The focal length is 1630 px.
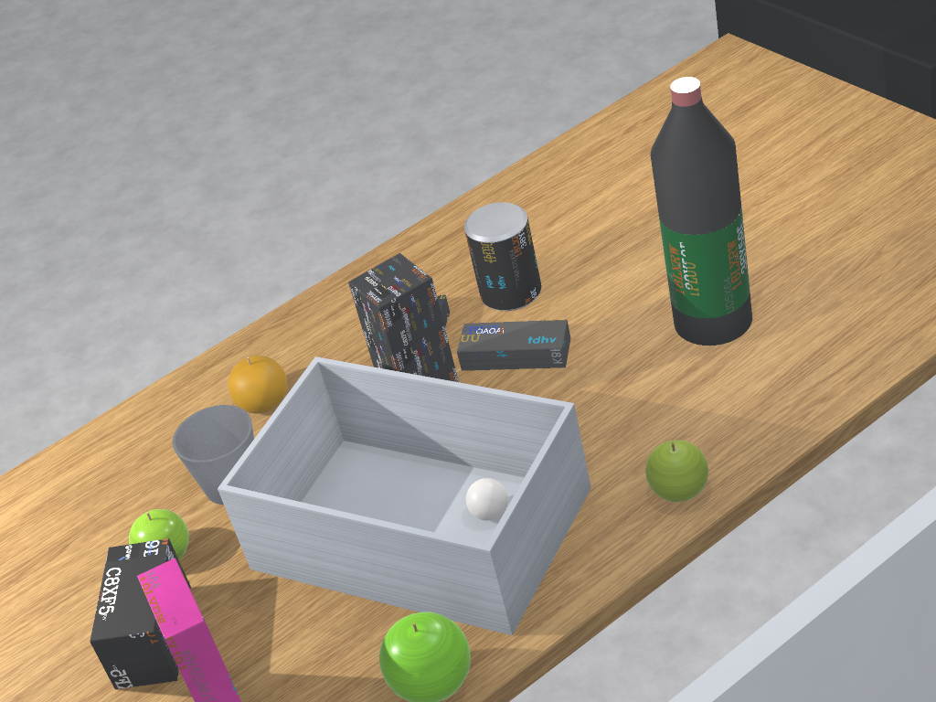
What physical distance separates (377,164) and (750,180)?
1553mm

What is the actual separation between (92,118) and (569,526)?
8.284 feet

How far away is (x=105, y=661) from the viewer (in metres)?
1.561

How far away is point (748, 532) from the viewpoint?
2.492 m

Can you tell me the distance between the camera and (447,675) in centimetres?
146.2

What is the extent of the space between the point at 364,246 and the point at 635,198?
1279 millimetres

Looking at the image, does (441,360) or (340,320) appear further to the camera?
(340,320)

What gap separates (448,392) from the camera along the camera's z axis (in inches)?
65.37

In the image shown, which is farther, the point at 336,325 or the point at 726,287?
the point at 336,325

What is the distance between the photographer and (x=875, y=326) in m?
1.777

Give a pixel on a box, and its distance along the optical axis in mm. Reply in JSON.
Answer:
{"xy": [187, 634], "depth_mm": 1409}

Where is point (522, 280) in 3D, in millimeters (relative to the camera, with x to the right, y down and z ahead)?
(63, -82, 1889)

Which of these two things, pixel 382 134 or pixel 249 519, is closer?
pixel 249 519

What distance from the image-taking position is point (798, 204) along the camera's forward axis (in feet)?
6.454

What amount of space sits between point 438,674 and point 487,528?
22.9 centimetres

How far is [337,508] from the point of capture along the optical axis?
1.717 m

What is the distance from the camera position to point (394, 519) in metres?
1.689

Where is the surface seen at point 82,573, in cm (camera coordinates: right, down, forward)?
(-40.7, 23.5, 172.0)
